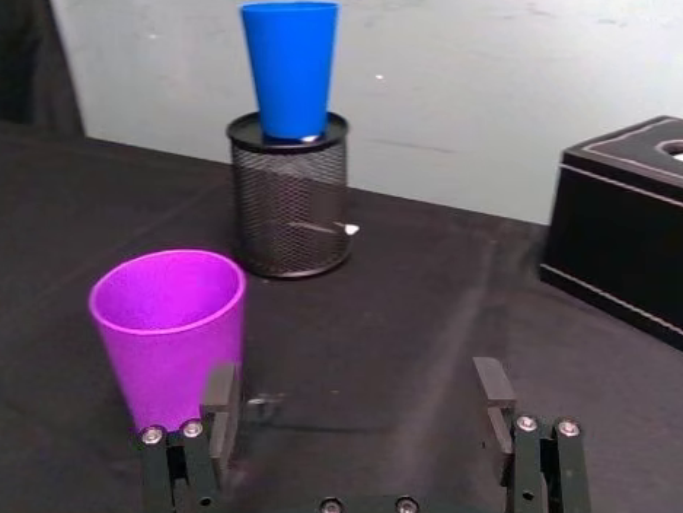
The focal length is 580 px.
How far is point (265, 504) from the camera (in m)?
0.239
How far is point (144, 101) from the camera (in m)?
1.015
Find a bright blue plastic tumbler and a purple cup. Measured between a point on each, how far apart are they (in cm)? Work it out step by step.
Bright blue plastic tumbler: at (289, 34), depth ≈ 34.1 cm
Purple cup: at (165, 309), depth ≈ 27.8 cm
Difference in the image plane ≈ 16.2 cm
Depth difference = 34.1 − 27.8 = 6.3 cm
Distance = √(difference in the image plane² + depth difference²) = √(16.2² + 6.3²) = 17.4 cm
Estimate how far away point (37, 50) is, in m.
1.003
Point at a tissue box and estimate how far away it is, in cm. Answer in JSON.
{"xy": [664, 241], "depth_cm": 31.6}
